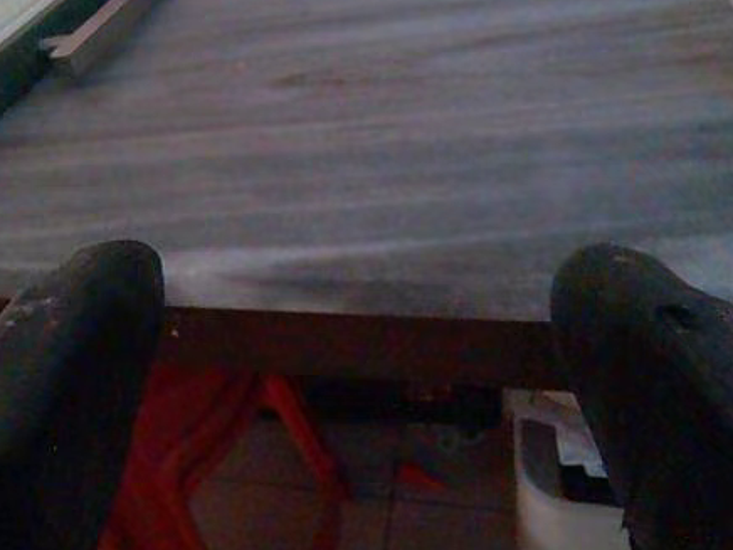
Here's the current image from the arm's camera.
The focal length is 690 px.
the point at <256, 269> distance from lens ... 189 millimeters
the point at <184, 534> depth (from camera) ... 512 millimeters
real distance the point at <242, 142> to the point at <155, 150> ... 33 millimeters
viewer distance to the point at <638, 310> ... 83 millimeters
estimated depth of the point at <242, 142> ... 238 millimeters
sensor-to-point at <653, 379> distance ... 78 millimeters
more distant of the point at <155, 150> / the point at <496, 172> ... the point at <155, 150>
